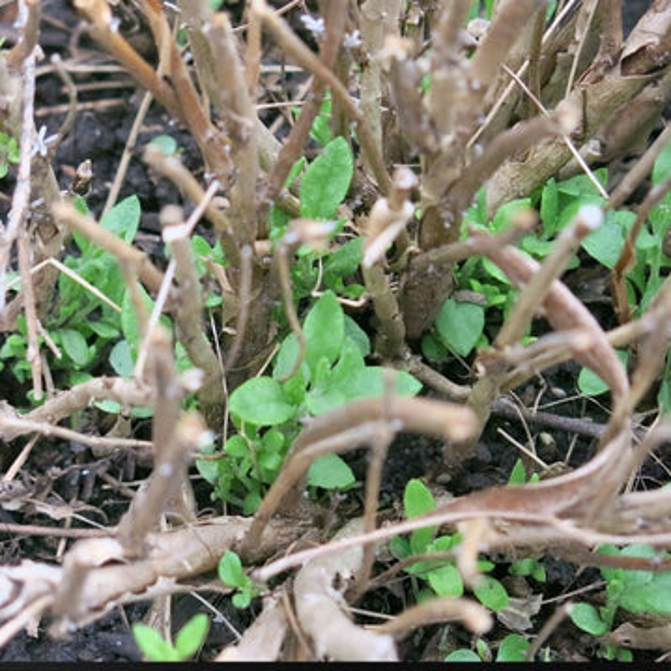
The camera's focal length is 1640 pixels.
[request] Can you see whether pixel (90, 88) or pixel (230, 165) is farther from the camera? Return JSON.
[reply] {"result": "pixel (90, 88)"}
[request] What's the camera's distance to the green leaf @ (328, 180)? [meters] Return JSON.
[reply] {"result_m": 0.61}
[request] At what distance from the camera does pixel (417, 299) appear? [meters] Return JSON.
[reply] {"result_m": 0.64}
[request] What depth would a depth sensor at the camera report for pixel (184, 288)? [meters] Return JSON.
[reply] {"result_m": 0.56}
